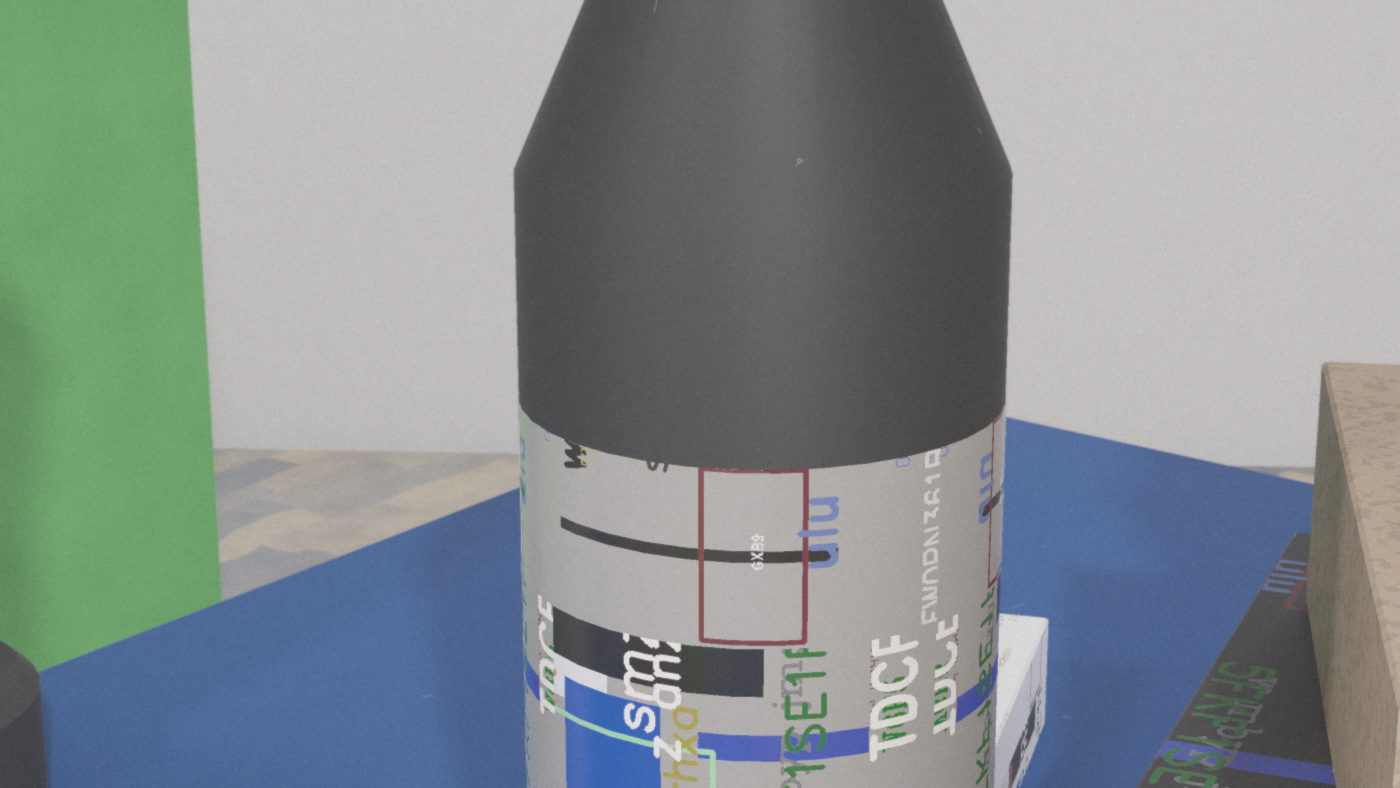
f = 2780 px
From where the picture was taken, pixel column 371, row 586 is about 0.770 meters away.
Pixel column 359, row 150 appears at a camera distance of 3.020 meters.
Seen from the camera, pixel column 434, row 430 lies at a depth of 3.110 meters.
